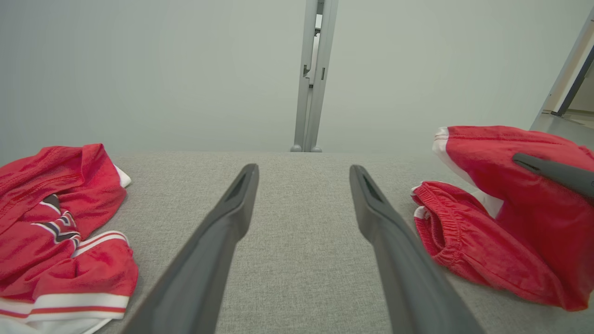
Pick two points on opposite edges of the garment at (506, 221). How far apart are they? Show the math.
Real size ≈ 16.7 cm
Edges: (490, 287), (530, 130)
Apparent size = √((530 - 490)² + (287 - 130)²) = 162 px
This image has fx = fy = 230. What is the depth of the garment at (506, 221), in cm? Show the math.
Depth = focal length · real size / apparent size = 230 · 16.7 / 162 = 23.7 cm
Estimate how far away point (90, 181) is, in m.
0.286
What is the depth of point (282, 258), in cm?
23.0
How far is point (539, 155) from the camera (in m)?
0.211
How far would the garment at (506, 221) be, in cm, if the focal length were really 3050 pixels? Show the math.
Depth = focal length · real size / apparent size = 3050 · 16.7 / 162 = 314.4 cm
